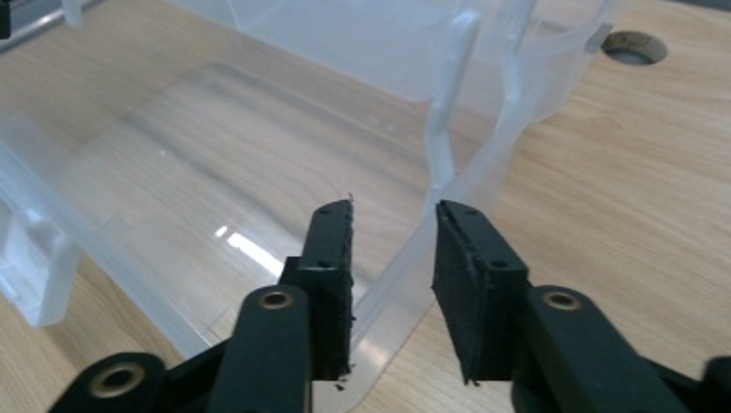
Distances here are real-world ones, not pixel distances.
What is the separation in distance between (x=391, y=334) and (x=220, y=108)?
0.25 m

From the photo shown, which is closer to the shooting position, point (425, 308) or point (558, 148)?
point (425, 308)

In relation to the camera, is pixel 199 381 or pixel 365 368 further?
pixel 365 368

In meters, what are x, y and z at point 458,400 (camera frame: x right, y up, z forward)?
(0.044, -0.093, 0.196)

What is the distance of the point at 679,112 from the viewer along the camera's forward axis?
293 millimetres

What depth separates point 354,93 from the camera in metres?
0.34

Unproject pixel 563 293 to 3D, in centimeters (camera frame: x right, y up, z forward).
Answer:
(3.5, -1.5, 7.3)

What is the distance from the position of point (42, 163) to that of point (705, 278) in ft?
1.52

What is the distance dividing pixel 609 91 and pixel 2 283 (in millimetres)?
399

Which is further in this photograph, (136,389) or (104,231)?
(104,231)

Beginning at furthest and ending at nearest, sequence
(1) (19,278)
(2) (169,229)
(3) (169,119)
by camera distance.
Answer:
(3) (169,119)
(2) (169,229)
(1) (19,278)

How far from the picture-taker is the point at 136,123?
0.34 meters

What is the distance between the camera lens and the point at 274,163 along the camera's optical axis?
0.992 feet

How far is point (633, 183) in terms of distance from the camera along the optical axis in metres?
0.26

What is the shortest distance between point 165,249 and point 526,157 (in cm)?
24.9

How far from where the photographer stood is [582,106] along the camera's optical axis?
0.31 m

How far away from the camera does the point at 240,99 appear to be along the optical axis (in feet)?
1.15

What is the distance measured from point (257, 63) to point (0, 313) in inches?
10.69

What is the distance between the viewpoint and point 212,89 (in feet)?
1.19

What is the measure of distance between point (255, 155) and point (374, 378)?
0.605 ft

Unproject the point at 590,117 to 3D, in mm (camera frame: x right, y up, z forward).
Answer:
(163, 64, 298)

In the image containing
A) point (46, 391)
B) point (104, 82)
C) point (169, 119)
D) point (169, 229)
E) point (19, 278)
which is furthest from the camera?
point (104, 82)

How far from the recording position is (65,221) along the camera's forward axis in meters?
0.17
